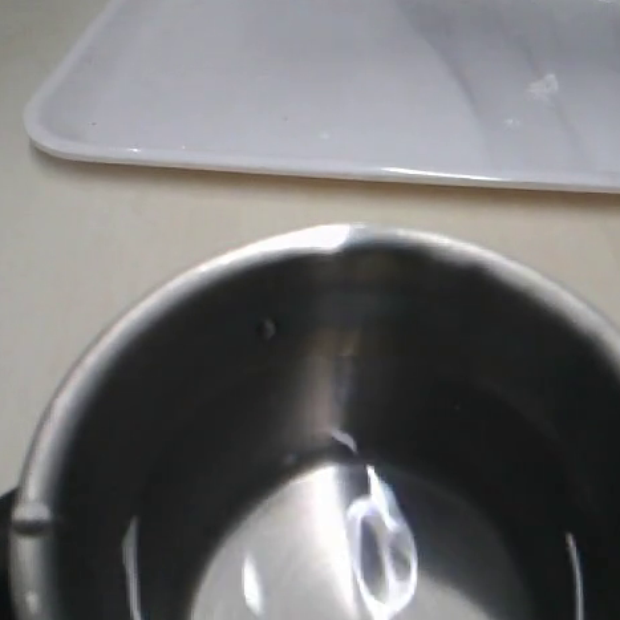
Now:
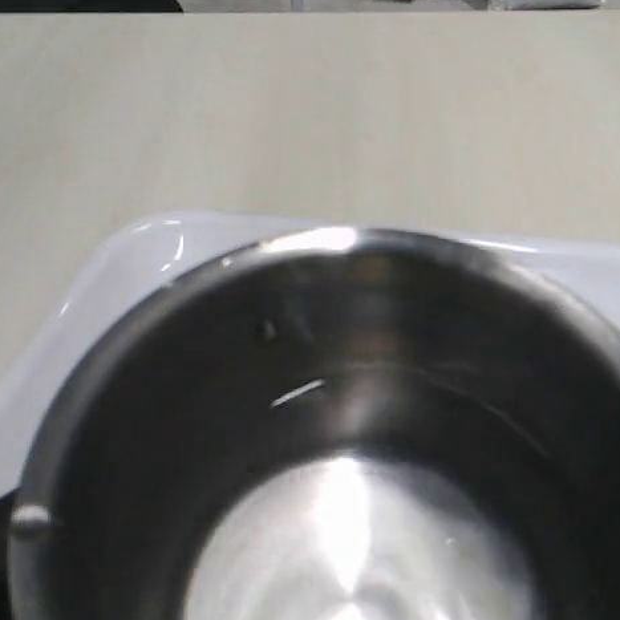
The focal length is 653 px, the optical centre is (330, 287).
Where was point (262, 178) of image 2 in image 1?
out of view
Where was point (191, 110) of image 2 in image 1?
out of view
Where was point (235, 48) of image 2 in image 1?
out of view
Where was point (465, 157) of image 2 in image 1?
out of view
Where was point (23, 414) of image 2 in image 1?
[115, 19]
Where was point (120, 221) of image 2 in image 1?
out of view
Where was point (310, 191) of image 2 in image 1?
out of view
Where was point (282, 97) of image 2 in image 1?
out of view
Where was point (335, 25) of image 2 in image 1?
out of view
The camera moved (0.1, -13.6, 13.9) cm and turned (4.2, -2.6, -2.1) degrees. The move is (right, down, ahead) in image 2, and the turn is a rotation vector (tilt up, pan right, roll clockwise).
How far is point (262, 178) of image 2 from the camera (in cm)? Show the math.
Same point in image 1: out of view, so can't triangulate
Depth by eye ≈ 27.0 cm
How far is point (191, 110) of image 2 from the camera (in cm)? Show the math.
Same point in image 1: out of view, so can't triangulate
Depth by eye ≈ 31.1 cm
